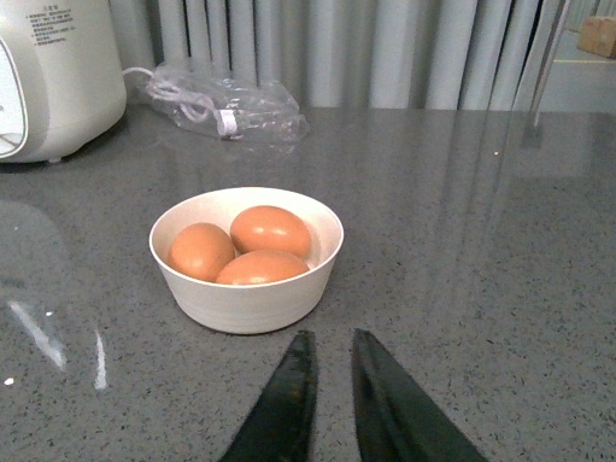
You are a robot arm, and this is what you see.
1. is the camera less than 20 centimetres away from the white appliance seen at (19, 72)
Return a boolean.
False
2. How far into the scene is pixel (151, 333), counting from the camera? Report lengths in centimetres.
28.0
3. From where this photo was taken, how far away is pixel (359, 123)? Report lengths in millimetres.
642
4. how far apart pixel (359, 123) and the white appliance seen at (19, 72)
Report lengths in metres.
0.397
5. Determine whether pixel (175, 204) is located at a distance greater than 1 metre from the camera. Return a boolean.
False
